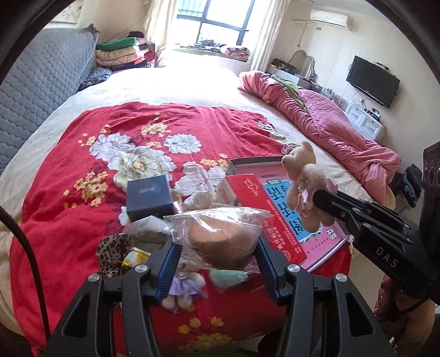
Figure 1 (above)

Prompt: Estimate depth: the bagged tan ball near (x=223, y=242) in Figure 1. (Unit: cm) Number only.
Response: 9.0

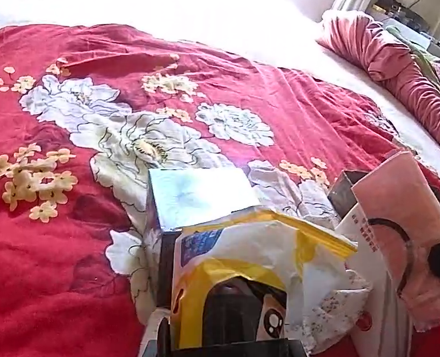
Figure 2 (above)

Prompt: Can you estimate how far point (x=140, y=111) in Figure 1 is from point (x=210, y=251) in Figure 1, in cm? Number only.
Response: 61.3

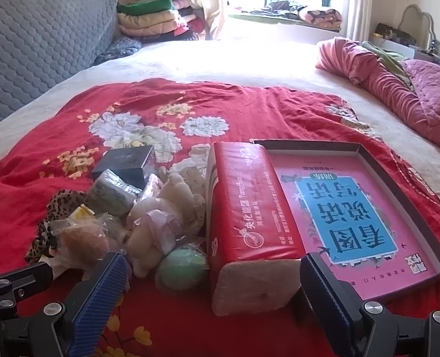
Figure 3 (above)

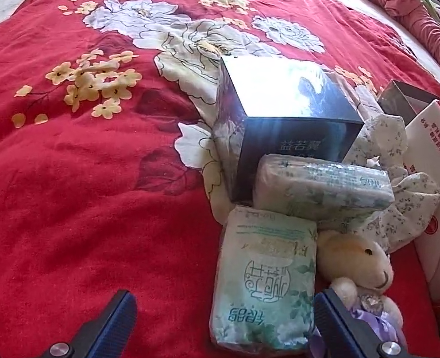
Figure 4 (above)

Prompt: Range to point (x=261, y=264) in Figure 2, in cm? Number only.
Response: 9.7

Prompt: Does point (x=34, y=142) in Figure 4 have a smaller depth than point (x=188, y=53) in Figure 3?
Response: Yes

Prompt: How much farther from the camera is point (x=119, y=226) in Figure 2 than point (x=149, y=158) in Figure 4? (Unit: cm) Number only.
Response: 10.5

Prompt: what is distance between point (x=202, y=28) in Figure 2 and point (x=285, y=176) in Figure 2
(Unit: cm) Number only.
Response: 61.0

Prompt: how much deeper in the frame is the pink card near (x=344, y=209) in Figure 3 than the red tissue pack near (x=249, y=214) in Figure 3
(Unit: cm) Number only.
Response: 12.3

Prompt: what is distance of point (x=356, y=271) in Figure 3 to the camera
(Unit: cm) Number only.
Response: 25.5

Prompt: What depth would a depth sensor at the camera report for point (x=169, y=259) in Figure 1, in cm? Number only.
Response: 8.7

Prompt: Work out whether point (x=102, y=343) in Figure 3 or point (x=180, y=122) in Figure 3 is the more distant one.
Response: point (x=180, y=122) in Figure 3

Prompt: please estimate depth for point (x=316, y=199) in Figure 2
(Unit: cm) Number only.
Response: 37.9

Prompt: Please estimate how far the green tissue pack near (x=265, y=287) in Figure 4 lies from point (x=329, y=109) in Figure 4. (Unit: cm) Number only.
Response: 10.4

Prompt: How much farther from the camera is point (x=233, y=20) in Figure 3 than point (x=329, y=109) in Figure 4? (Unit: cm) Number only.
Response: 237.4

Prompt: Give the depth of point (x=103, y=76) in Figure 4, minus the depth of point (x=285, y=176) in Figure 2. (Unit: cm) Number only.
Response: -16.9

